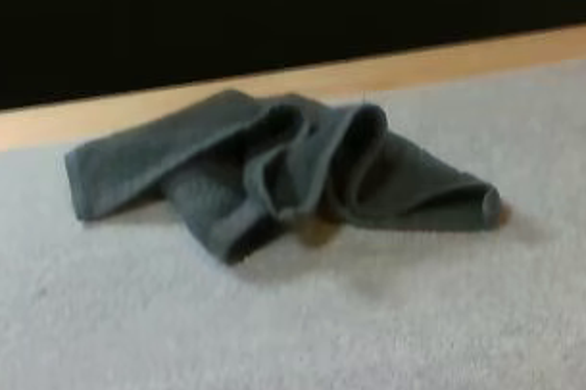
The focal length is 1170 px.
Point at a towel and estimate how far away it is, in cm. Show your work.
Position in the image: (244, 166)
Edges: (72, 196), (422, 151)
Apparent span = sqrt((422 - 72)^2 + (196 - 151)^2) = 353 px
True span: about 22.8 cm
Depth = focal length * true span / apparent span = 1170 * 22.8 / 353 = 75.6 cm
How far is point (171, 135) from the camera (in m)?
0.772
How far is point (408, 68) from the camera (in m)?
0.853
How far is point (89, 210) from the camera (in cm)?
75.1
